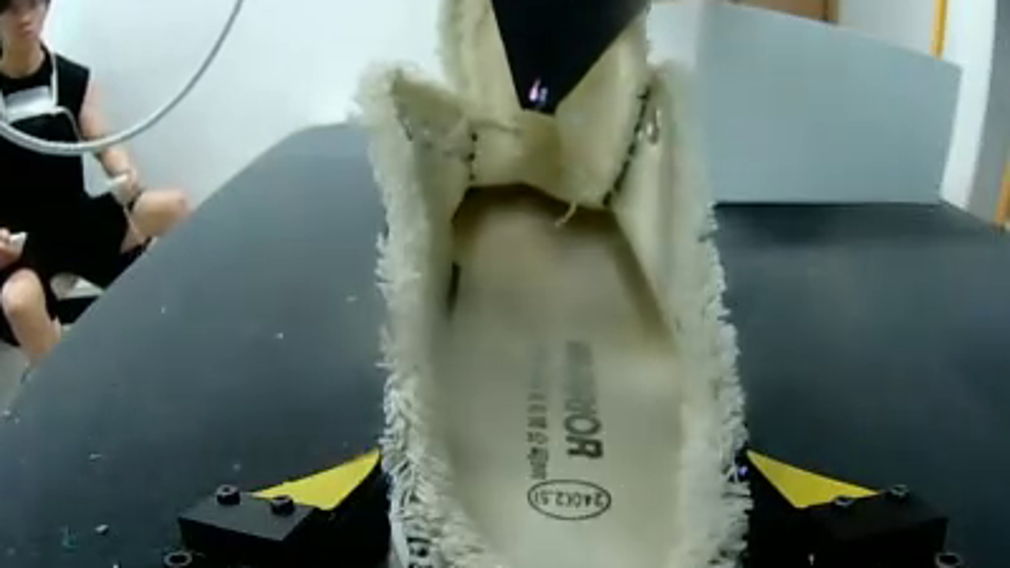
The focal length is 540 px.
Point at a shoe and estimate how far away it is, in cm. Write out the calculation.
Location: (561, 440)
Edges: (385, 354), (733, 333)
Size in the image = √((733 - 385)² + (354 - 333)²) = 349 px
True size ≈ 7.0 cm
Depth = focal length × true size / size in the image = 540 × 7.0 / 349 = 10.8 cm
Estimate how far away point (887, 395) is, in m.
0.17
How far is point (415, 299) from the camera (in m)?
0.11
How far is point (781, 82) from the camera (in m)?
0.34
